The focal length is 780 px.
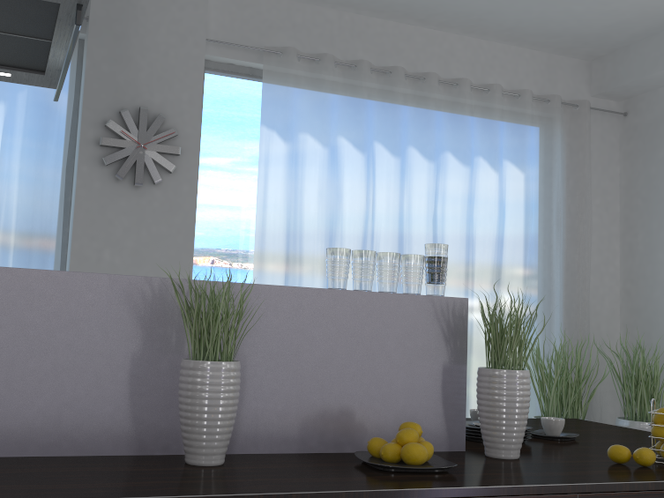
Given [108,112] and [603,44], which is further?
[603,44]

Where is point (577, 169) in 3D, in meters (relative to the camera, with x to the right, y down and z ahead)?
(1.95, -0.63, 6.34)

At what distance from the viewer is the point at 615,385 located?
6420 millimetres

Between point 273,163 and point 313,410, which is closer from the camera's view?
point 313,410

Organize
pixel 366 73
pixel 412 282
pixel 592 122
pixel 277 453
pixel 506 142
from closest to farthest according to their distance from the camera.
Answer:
pixel 277 453
pixel 412 282
pixel 366 73
pixel 506 142
pixel 592 122

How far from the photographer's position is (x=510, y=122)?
616cm

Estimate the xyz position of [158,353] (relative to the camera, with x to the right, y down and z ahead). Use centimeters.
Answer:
(-44, 27, 198)

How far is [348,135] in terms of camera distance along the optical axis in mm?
5557

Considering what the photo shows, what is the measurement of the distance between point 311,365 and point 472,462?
497mm

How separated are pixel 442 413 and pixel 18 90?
3.58 meters

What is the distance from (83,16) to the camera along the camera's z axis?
2.16 meters

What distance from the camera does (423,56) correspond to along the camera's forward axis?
19.5 ft

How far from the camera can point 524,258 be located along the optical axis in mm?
6033

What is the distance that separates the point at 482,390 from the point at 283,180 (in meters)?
3.26

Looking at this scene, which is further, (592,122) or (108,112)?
(592,122)

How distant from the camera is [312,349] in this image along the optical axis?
2148 mm

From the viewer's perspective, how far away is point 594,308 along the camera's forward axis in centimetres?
640

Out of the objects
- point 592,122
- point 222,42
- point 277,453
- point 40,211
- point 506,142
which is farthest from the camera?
point 592,122

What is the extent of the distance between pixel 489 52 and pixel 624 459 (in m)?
4.53

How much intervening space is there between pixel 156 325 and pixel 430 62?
4459mm

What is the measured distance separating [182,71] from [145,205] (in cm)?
91

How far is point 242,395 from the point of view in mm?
2058

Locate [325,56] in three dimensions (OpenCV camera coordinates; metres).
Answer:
(-0.04, -1.35, 5.48)
